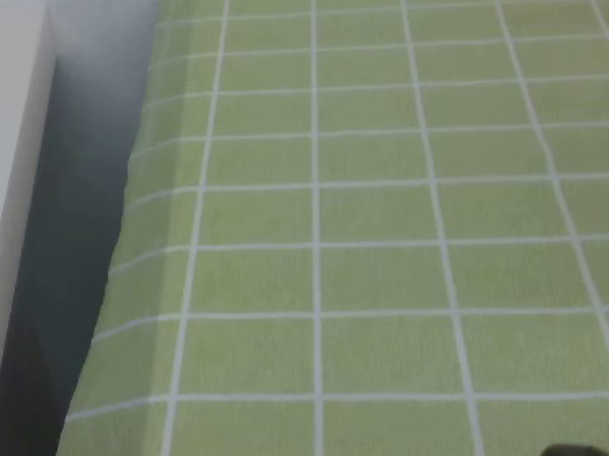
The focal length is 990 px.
How much distance separates the camera from point (228,259)?
[A] 0.385 m [B] 0.546 m [C] 0.271 m
Answer:
A
Order point (542,358) and point (81,216) by distance to the camera: which is closest?
[A] point (542,358) [B] point (81,216)
Answer:
A
How far does the camera sit from point (596,255)?
[A] 0.540 m [B] 0.373 m [C] 0.258 m
Answer:
B
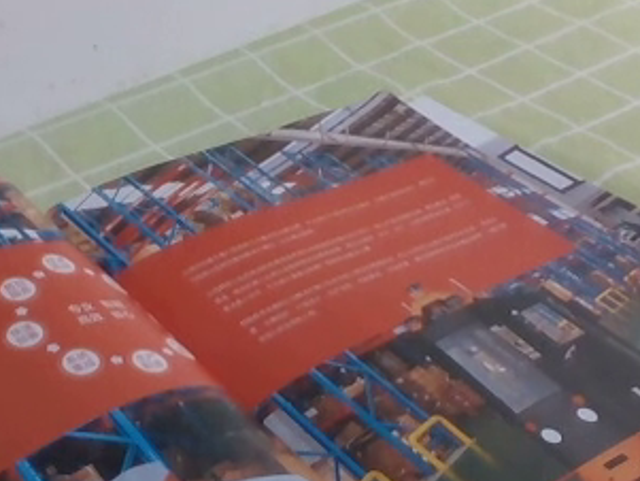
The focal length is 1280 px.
How much distance separates the camera from point (426,175)?
[A] 0.400 m [B] 0.245 m [C] 0.655 m
Answer:
C
Order point (266,475) and point (351,13) by distance to the camera: which is closest?
[A] point (351,13) [B] point (266,475)
Answer:
B
How far does the camera sit from point (528,396)?
[A] 0.117 m [B] 1.064 m [C] 0.510 m [D] 0.244 m
Answer:
C
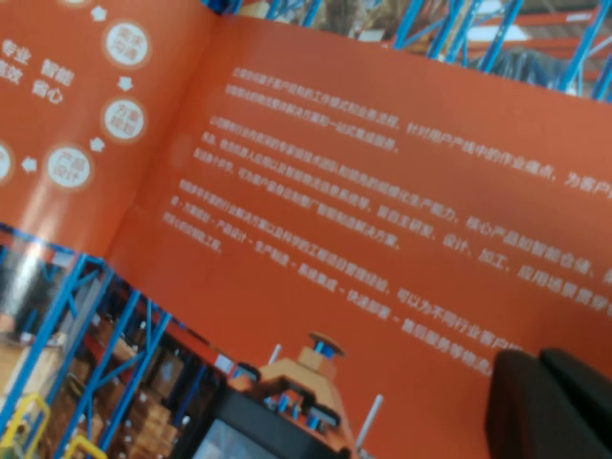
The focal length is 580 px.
How much distance separates the camera from point (158,207)?
[A] 0.185 m [B] 0.268 m
Answer:
A
Order point (142,327) and point (391,294) by distance to the camera: which is closest?
[A] point (142,327) [B] point (391,294)
Answer:
B
How far does the camera sit from point (69,80)?
[A] 0.188 m [B] 0.105 m
Answer:
A
